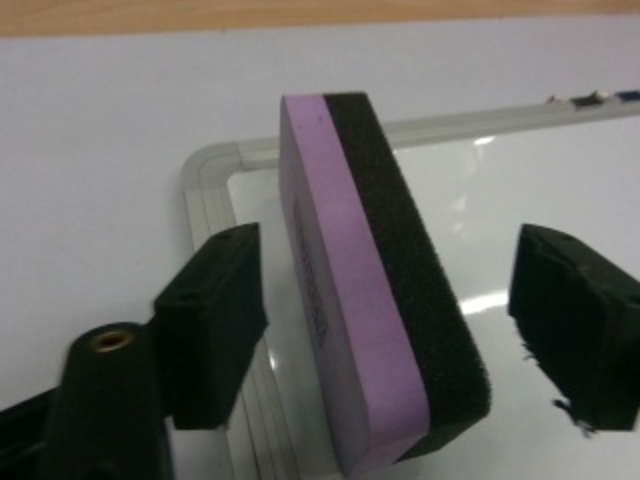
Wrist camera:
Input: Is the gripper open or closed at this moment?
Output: Open
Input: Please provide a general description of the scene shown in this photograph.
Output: A block-shaped eraser with a purple side and a dark, spongy side stands over a whiteboard with a grey frame. Two black gripper fingers are positioned on either side of it. The board rests on a pale surface, with a strip of wood-coloured material visible at the top of the view.
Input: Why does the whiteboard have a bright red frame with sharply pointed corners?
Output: The frame of the whiteboard is in fact grey, and its visible corner is rounded.
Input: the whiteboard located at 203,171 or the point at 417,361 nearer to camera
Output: The point at 417,361.
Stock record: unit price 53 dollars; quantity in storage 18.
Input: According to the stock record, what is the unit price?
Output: The unit price is 53 dollars.
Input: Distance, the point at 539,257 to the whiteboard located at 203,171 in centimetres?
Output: 13.7 centimetres.
